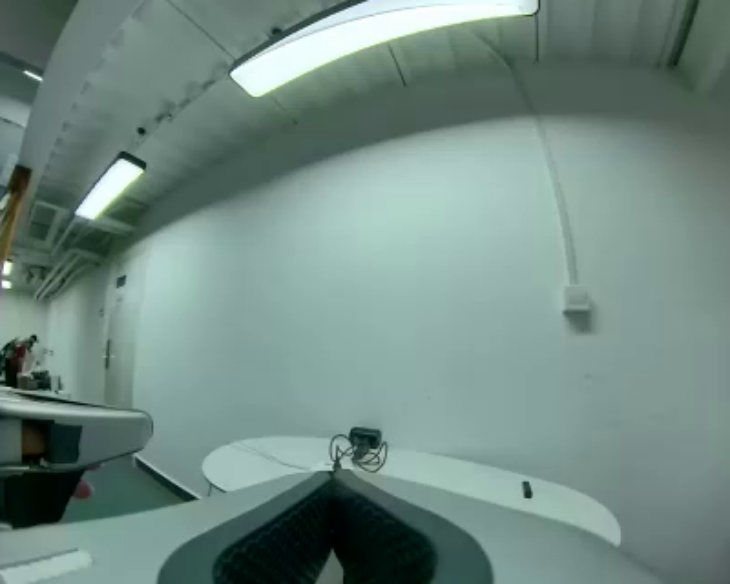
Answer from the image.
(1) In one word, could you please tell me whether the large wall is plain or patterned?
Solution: Plain
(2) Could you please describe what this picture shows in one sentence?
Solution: A wide-angle view from a gripper shows its dark, textured fingers in front of a white table holding a black device with a tangled cable and a small dark object, with a plain pale wall behind and bright lights on the ceiling.
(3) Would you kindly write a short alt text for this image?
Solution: A robot gripper faces a white table against a pale wall in a brightly lit room.
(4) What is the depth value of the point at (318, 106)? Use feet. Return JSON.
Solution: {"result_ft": 5.2}
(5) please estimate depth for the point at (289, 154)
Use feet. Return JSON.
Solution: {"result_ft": 5.3}
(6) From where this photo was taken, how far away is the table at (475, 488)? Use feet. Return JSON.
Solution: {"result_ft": 2.1}
